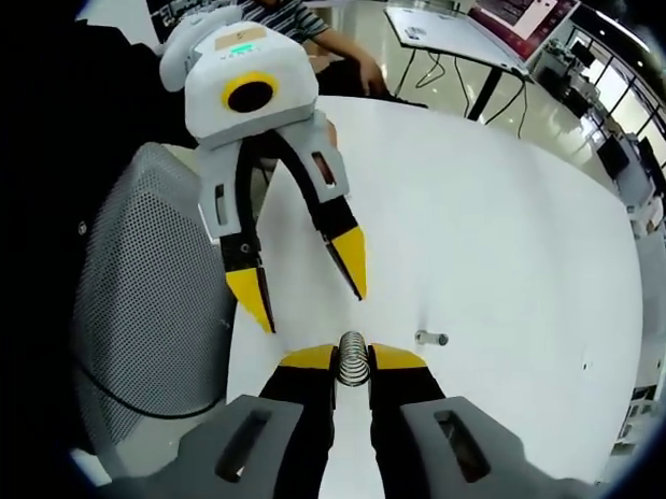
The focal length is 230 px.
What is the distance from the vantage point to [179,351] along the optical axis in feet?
0.63

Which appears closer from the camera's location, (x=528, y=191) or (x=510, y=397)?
(x=510, y=397)

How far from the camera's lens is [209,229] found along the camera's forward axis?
0.413 feet

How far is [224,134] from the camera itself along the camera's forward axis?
0.11m

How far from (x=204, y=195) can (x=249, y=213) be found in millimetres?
32

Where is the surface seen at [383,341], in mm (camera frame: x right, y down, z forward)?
(53, 98, 226)

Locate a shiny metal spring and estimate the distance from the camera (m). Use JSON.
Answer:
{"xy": [354, 359], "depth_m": 0.106}

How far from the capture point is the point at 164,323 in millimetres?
180

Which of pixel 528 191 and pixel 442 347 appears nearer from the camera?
pixel 442 347

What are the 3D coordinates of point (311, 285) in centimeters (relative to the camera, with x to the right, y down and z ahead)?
(-2.4, 4.0, 25.1)

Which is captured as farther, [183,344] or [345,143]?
[345,143]

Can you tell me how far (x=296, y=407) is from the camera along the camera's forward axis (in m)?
0.06

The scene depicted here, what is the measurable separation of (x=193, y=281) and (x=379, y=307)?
0.21m

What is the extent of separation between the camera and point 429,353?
21.8 cm

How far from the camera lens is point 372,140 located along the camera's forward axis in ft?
1.06

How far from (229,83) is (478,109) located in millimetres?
793

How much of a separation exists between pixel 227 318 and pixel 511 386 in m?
0.39

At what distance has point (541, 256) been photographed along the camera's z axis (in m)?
0.25
